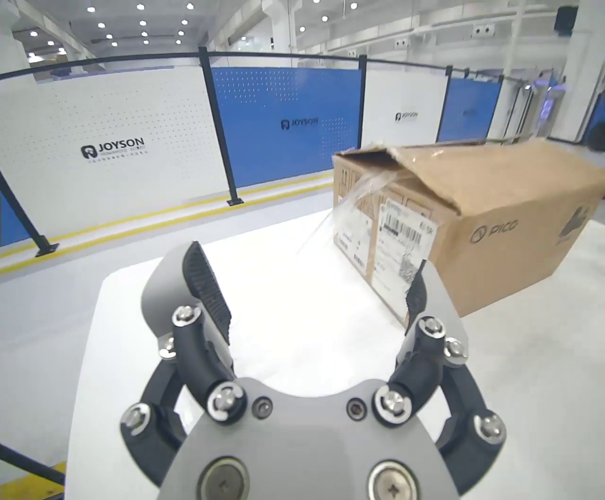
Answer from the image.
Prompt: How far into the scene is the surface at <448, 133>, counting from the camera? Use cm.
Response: 298.7

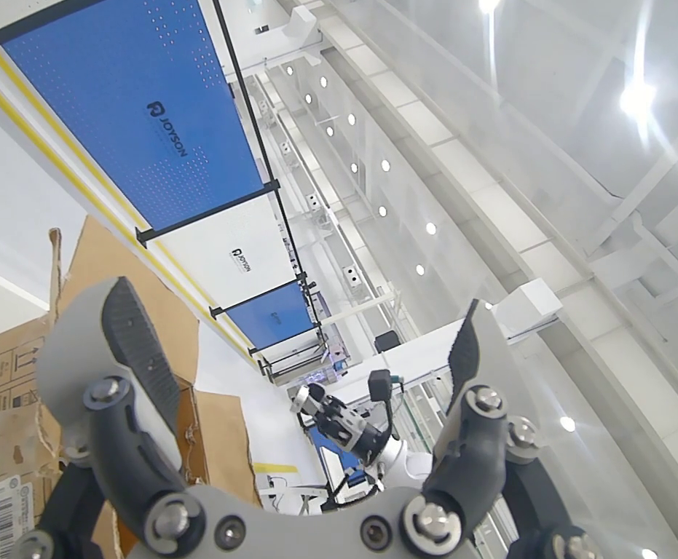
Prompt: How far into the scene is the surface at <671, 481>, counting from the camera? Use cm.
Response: 435.8

